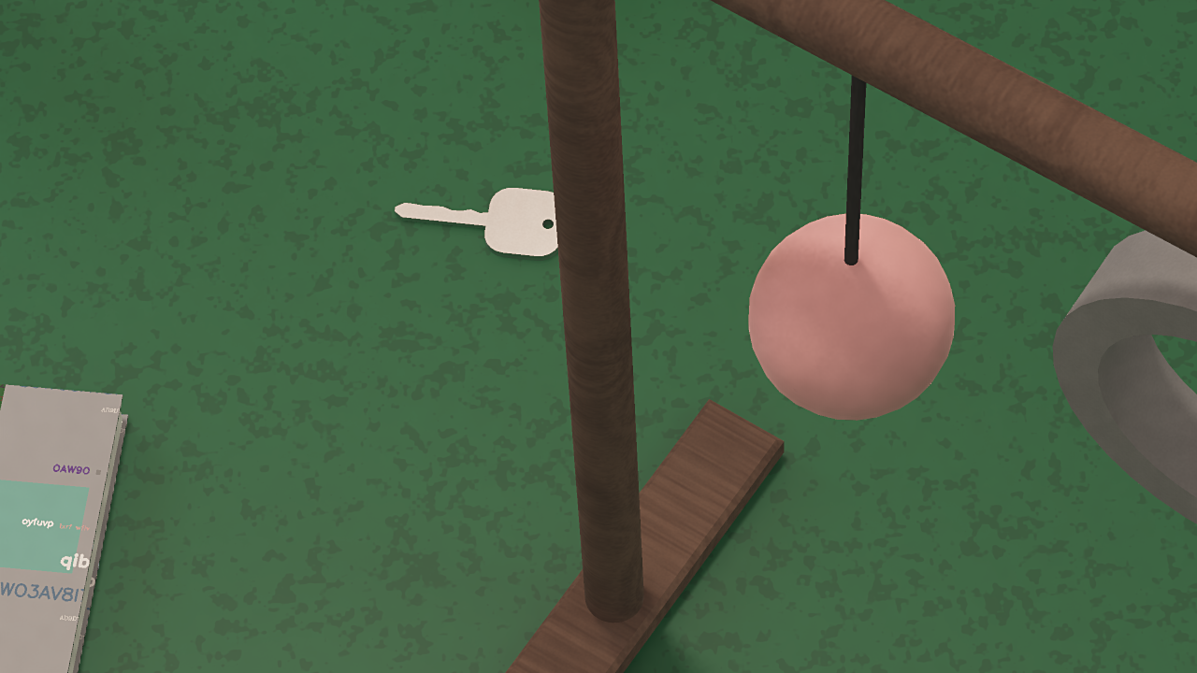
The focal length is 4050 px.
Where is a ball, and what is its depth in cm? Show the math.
Location: (851, 319)
Edge pixels: (749, 317), (954, 317)
Apparent size = 954 - 749 = 205 px
True size ~ 5.4 cm
Depth = focal length * true size / apparent size = 4050 * 5.4 / 205 = 106.7 cm
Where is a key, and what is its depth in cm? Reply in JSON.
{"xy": [502, 222], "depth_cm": 141.6}
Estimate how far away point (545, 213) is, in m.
1.417
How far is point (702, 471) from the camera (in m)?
1.354
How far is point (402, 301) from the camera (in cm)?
140.5
